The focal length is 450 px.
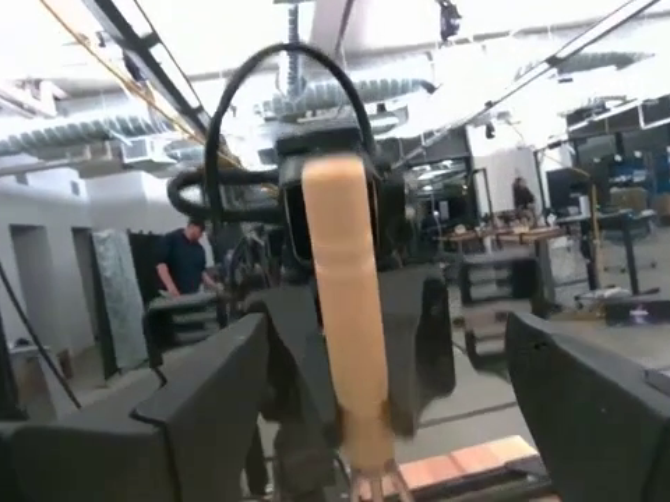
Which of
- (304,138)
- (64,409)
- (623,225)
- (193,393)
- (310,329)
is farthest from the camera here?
(623,225)

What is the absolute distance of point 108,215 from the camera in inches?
221.69

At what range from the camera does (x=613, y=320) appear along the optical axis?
12.996 ft

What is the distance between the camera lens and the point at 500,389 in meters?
3.124

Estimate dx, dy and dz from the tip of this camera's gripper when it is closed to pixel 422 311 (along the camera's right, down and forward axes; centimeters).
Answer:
(2.1, 0.5, 6.8)

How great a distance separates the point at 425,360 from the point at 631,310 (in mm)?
4509

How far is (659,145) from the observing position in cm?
542.7

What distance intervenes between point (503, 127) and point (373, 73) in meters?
1.984

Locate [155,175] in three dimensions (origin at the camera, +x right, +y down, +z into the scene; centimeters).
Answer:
(-228.0, -96.9, 579.4)

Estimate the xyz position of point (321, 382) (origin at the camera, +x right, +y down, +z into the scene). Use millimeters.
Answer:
(-4, 41, 141)

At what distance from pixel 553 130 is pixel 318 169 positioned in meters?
6.314

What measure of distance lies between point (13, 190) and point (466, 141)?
546.9 cm

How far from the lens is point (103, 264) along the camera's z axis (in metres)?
4.828

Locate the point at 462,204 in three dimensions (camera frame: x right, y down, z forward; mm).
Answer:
(1681, -614, 5888)

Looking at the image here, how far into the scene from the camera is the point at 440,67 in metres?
4.857

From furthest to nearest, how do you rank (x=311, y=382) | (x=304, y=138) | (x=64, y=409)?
(x=64, y=409) > (x=304, y=138) > (x=311, y=382)

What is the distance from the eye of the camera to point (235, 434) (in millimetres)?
83

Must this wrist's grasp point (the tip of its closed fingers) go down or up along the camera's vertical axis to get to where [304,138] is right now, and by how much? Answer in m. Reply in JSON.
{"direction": "up", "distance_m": 0.085}

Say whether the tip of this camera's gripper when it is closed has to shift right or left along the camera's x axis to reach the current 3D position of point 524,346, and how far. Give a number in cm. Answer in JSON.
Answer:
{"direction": "right", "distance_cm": 2.8}

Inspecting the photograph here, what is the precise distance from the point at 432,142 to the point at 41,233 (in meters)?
4.886

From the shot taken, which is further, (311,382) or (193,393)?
(311,382)

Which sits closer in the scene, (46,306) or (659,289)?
(659,289)

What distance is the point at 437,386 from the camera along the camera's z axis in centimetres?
19.3

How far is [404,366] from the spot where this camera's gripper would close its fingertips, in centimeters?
3.6

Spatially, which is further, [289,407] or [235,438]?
[289,407]

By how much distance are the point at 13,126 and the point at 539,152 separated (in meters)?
5.845

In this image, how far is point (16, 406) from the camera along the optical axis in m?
0.576
